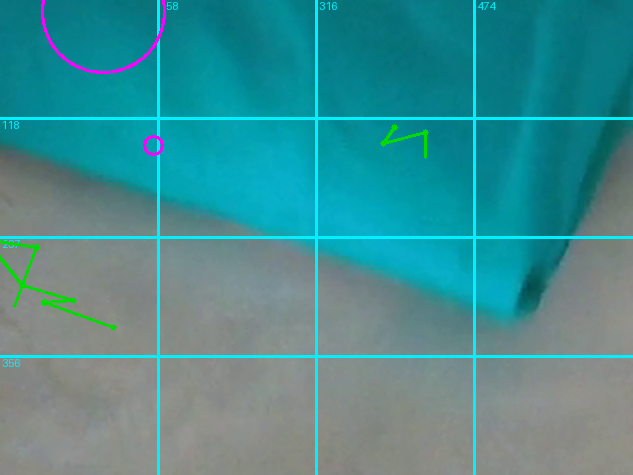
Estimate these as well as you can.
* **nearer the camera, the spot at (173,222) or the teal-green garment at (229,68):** the teal-green garment at (229,68)
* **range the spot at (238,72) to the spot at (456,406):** 0.089 m
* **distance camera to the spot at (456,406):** 0.204 m
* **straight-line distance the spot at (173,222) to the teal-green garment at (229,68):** 0.050 m
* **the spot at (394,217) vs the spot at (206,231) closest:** the spot at (394,217)
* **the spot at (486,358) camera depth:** 0.210 m
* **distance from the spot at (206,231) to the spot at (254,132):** 0.043 m
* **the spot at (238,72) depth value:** 0.203 m
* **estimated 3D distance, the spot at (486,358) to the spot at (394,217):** 0.045 m
